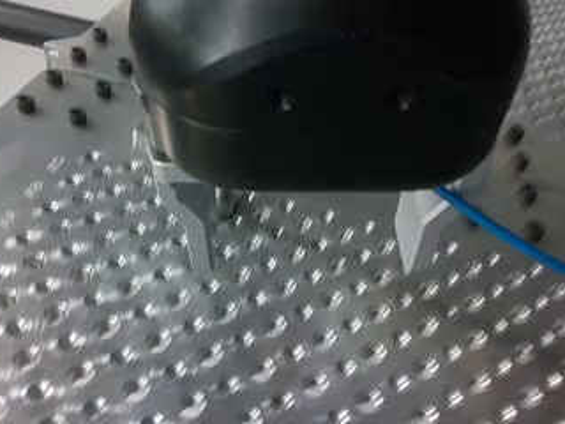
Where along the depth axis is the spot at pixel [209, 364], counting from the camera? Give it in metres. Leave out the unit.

0.194

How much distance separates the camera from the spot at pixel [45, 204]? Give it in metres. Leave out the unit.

0.238

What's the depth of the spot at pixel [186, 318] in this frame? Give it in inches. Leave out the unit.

8.1

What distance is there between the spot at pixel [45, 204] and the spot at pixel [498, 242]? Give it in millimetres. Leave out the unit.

215

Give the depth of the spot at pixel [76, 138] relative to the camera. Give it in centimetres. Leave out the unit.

27.5

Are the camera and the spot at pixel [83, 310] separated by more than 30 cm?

No.

